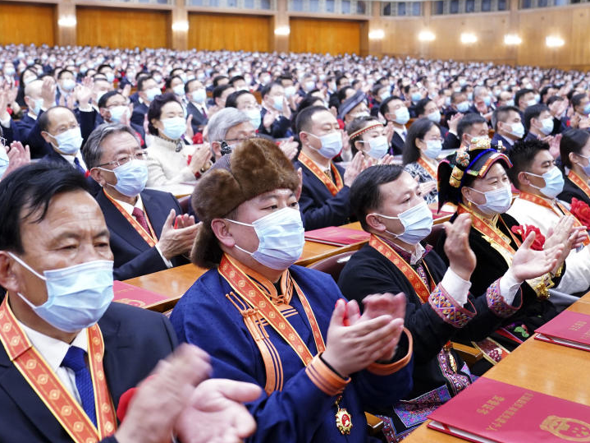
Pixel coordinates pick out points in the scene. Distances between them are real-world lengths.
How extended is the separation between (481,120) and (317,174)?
2.55m

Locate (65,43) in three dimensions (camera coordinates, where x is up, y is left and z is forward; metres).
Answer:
(7.33, 9.45, 27.66)

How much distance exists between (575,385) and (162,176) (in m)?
4.16

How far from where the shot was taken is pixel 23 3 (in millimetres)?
27944

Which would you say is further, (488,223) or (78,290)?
(488,223)

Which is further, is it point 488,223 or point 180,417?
point 488,223

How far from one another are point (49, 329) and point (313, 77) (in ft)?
48.1

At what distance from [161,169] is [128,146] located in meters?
2.00

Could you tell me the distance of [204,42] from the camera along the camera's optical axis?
31.5 metres

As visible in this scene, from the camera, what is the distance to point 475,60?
30174 millimetres

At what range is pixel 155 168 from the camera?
17.8 feet

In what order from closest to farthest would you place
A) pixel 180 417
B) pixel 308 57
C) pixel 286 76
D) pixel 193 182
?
pixel 180 417 < pixel 193 182 < pixel 286 76 < pixel 308 57

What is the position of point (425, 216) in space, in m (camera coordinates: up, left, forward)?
(0.02, -0.52, 2.61)

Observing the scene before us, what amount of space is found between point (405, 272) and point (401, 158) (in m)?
3.76

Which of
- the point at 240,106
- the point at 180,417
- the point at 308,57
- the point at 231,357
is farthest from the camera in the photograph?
the point at 308,57

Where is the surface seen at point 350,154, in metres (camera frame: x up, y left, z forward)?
(0.69, -0.58, 6.77)

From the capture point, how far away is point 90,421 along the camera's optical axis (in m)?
1.45

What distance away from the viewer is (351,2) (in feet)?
109

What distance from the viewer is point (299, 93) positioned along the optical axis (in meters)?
14.2

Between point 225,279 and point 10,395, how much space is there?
708 mm

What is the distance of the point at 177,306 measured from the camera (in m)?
1.92

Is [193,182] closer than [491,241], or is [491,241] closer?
[491,241]

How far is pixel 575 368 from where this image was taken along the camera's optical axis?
1.94 metres
